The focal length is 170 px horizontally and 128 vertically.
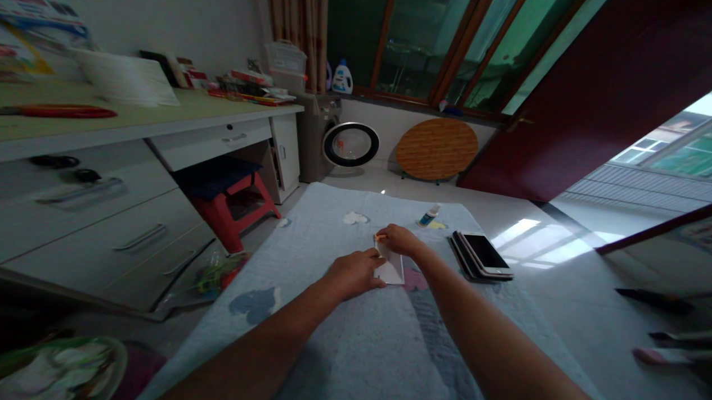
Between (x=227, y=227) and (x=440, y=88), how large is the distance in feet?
6.945

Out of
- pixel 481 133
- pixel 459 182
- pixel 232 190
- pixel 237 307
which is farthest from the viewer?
pixel 459 182

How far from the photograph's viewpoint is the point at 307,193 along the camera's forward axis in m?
0.606

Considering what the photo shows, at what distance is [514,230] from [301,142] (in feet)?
10.931

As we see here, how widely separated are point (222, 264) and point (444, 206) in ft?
3.077

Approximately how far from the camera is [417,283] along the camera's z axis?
361mm

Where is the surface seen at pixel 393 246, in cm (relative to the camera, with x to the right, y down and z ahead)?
(7.9, 12.7, 35.7)

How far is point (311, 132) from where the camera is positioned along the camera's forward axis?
1.217 metres

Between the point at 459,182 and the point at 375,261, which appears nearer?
the point at 375,261

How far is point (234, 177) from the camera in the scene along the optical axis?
2.476 ft

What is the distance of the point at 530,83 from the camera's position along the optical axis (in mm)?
1269

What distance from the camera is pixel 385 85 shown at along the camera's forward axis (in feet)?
7.440

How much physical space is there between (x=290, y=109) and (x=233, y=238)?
945mm

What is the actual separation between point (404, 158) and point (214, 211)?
169.7 centimetres

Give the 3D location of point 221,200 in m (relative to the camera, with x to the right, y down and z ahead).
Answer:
(-0.534, 0.000, 0.751)

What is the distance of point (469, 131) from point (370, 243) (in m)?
1.880

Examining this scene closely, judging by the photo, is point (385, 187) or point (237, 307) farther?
point (385, 187)

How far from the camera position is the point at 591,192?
266.2 centimetres

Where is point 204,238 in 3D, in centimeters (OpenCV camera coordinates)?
(-54.9, 18.6, 69.3)

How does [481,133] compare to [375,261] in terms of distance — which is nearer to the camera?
[375,261]

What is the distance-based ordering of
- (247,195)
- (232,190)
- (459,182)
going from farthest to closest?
1. (459,182)
2. (247,195)
3. (232,190)

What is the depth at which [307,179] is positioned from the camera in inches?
60.80

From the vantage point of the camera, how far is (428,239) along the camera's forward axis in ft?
1.599
